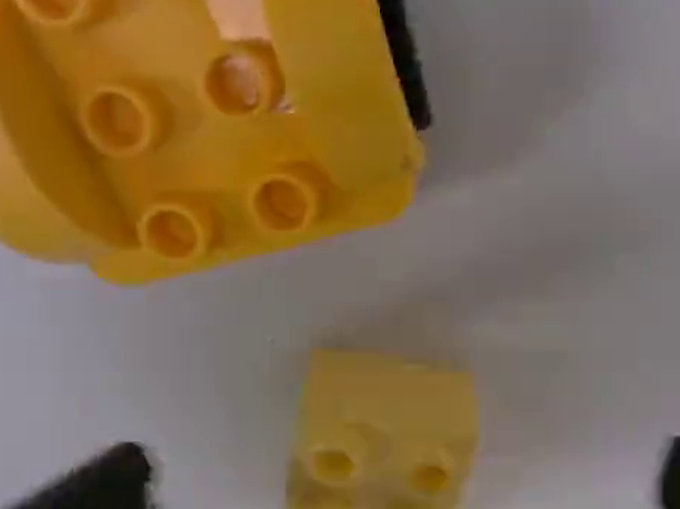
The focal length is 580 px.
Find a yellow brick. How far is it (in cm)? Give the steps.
Position in the image: (381, 452)
Edges: (293, 446), (469, 477)
Span in pixels = sqrt((469 - 293)**2 + (477 - 446)**2) = 179 px
Physical span ~ 3.1 cm
Depth = focal length * physical span / span in pixels = 580 * 3.1 / 179 = 10.0 cm
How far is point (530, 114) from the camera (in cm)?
9.2
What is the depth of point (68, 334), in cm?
11.4
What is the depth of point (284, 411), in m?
0.121
